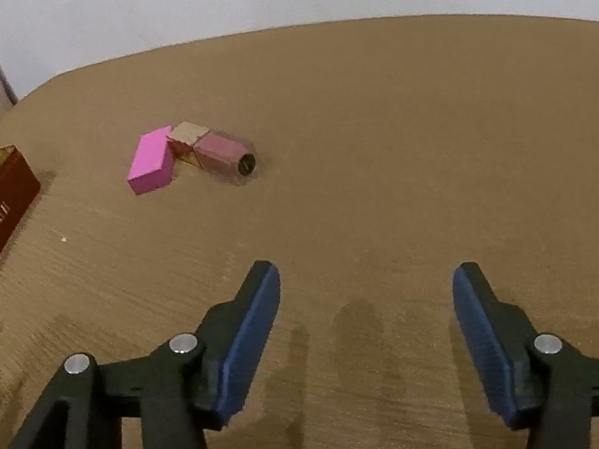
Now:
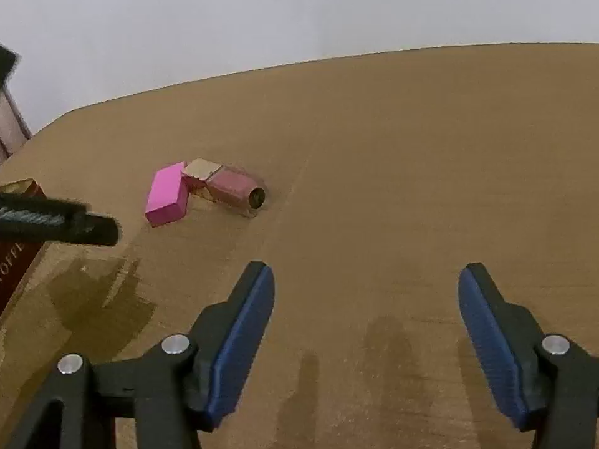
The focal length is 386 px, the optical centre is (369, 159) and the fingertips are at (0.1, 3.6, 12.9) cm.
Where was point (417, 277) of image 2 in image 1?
[410, 254]
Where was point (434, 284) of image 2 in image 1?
[427, 262]
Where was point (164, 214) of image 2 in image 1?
[148, 181]
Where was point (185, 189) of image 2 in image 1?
[171, 155]
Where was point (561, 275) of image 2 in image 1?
[556, 257]
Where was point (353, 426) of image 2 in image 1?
[343, 396]
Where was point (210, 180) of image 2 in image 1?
[197, 145]
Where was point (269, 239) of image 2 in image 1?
[259, 209]
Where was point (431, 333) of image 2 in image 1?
[424, 310]
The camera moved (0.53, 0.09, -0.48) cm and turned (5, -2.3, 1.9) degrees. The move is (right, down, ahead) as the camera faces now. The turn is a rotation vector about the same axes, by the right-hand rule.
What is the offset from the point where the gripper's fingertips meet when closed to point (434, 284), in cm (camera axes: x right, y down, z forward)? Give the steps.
Match in image 1: (427, 262)
Lens distortion: too large to triangulate
Estimated depth ~ 19.0 cm
Right of the camera ~ 3.3 cm
Down from the camera ~ 6.4 cm
Offset = (right, down, depth) - fingertips = (3.3, 6.4, 19.0) - (0.1, 3.6, 12.9) = (3.2, 2.8, 6.1) cm
Would closing now pinch that exact spot? no
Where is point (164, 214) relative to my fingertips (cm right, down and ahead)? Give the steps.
Match in image 1: (148, 181)
Lens distortion: too large to triangulate
Estimated depth ~ 27.7 cm
Right of the camera ~ -16.5 cm
Down from the camera ~ 4.4 cm
Offset = (right, down, depth) - fingertips = (-16.5, 4.4, 27.7) - (0.1, 3.6, 12.9) = (-16.6, 0.8, 14.8) cm
Would closing now pinch that exact spot? no
